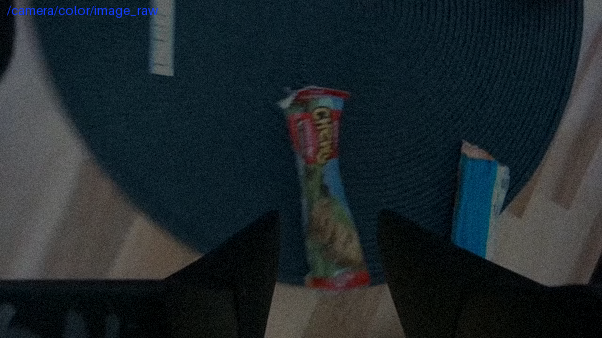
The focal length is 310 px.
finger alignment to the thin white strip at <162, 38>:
Left: 93 mm, up: 69 mm
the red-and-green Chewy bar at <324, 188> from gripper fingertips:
82 mm
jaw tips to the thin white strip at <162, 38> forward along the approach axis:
97 mm
